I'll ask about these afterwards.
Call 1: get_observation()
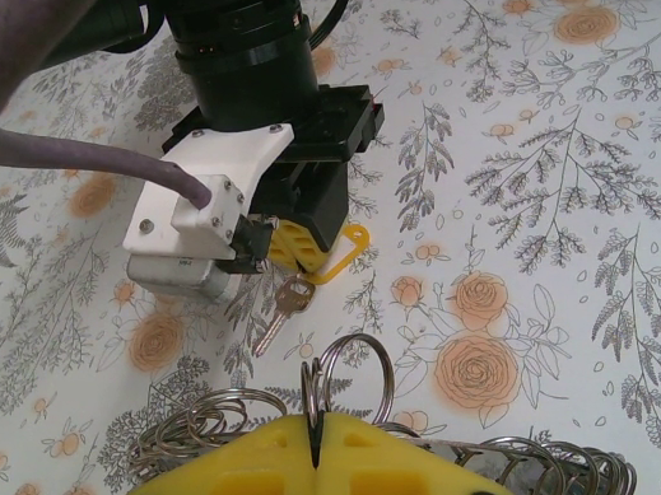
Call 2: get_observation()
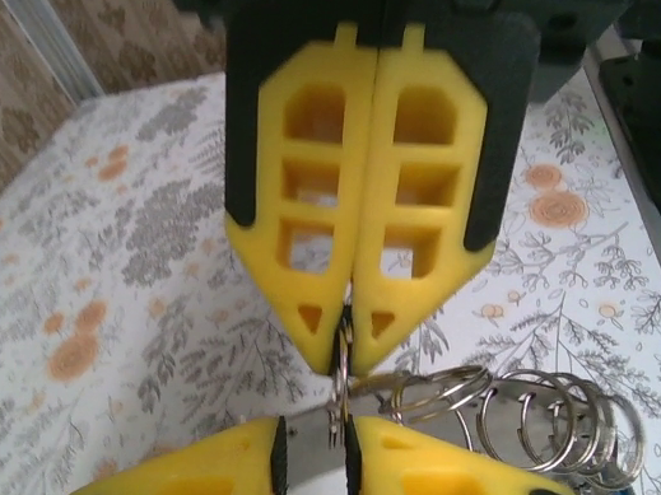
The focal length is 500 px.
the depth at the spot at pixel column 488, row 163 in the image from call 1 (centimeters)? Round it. 31 centimeters
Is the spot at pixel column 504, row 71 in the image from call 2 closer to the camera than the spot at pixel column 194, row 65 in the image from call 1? yes
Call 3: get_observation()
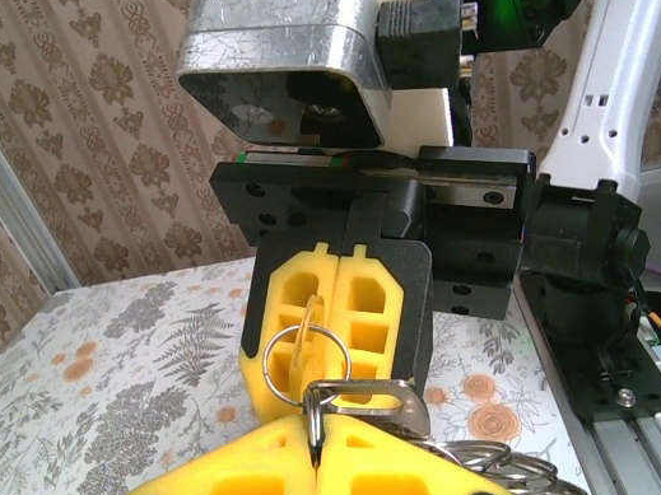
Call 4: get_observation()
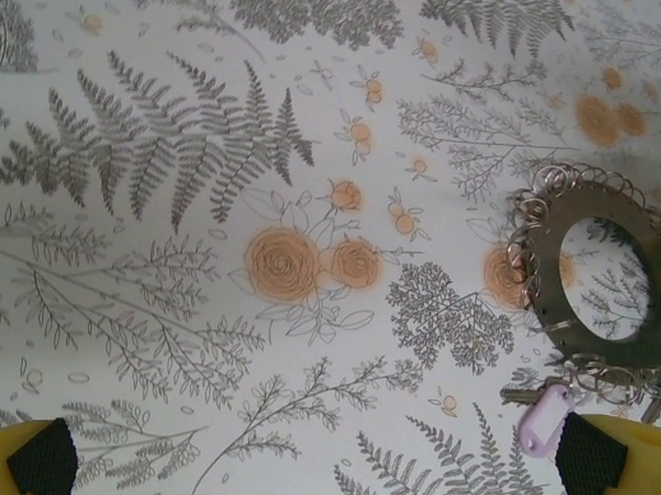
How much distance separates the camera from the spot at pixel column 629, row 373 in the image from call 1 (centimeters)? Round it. 23 centimeters
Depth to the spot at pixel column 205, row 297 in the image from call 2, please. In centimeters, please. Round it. 41 centimeters
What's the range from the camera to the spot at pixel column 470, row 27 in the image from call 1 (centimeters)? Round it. 39 centimeters
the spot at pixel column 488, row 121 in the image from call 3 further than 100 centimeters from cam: no
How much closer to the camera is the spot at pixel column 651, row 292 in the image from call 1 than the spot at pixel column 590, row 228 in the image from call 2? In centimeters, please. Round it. 12 centimeters
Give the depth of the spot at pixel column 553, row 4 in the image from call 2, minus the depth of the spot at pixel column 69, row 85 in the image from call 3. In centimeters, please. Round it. -59 centimeters
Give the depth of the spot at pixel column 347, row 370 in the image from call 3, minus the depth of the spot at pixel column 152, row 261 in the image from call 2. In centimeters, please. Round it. -33 centimeters
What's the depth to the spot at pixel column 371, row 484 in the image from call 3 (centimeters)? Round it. 7 centimeters
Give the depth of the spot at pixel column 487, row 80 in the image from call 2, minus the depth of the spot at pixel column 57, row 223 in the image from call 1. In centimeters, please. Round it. -33 centimeters
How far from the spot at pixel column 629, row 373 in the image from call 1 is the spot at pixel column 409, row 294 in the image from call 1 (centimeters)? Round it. 11 centimeters
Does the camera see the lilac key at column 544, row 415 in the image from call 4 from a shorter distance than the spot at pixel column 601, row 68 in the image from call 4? yes
